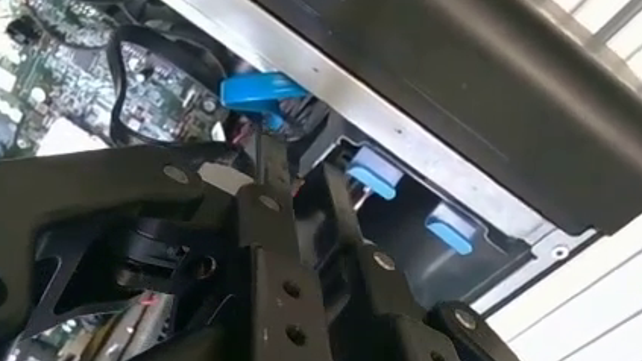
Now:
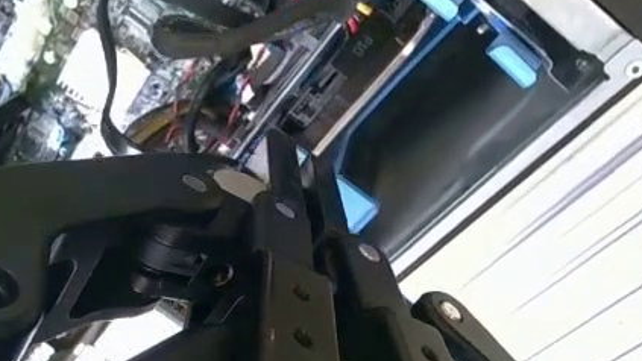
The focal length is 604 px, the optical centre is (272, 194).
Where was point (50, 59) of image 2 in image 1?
[23, 144]
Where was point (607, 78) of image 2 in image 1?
[535, 257]
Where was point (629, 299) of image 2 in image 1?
[592, 346]
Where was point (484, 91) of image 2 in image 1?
hidden
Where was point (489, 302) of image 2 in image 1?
hidden
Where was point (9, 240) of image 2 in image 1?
on the gripper
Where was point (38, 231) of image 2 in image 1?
on the gripper
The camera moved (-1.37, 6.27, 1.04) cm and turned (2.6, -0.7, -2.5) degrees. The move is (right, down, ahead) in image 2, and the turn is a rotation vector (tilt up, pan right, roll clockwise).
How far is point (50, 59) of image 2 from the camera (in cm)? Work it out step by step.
Same point in image 1: (23, 144)
Lens distortion: small
Without the rotation = (23, 144) rotated by (-2.6, 0.7, 2.5) degrees = (34, 161)
Parallax in y = 161 − 59 = 102 px
Pixels from centre = 161 − 194 = -33 px
Depth = (focal length × move down − pixels from centre × move ahead) / parallax = (604 × 6.27 − (-33) × 1.04) / 102 = (3787.08 − (-34.32)) / 102 = 3821.4 / 102 = 37.5 cm
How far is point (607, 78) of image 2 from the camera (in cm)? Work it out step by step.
Same point in image 1: (535, 257)
Lens distortion: small
Without the rotation = (535, 257) rotated by (-2.6, 0.7, 2.5) degrees = (542, 297)
Parallax in y = 297 − 78 = 219 px
Pixels from centre = 297 − 194 = 103 px
Depth = (focal length × move down − pixels from centre × move ahead) / parallax = (604 × 6.27 − 103 × 1.04) / 219 = (3787.08 − 107.12) / 219 = 3679.96 / 219 = 16.8 cm
